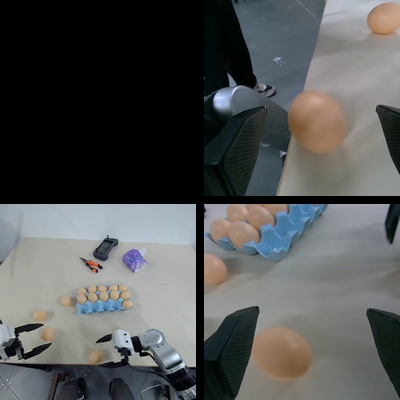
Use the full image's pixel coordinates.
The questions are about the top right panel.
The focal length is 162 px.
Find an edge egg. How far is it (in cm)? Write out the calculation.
Pixel: (316, 122)
Opposite edges: (297, 95), (336, 147)
Span in the image = √((336 − 297)² + (147 − 95)²) = 65 px
True span ≈ 5.2 cm
Depth = focal length × true span ÷ span in the image = 162 × 5.2 ÷ 65 = 13.0 cm
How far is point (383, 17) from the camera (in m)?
0.220
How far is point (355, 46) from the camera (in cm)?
21.6
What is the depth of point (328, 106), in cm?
12.6
